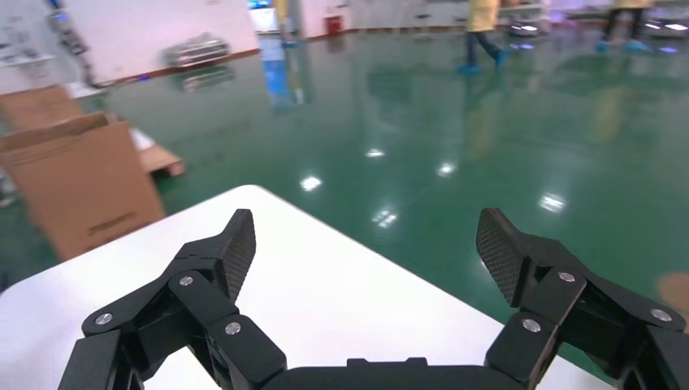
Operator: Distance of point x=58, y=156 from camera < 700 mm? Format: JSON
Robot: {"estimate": false}
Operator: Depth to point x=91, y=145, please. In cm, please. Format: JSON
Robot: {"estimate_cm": 133.9}
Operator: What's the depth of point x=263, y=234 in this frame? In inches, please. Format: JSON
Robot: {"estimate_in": 30.6}
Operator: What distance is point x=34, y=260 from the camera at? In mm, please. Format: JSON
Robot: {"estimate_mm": 2302}
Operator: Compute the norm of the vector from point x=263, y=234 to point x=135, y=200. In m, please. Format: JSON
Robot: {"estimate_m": 1.041}
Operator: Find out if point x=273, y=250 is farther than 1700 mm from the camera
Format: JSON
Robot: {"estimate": false}
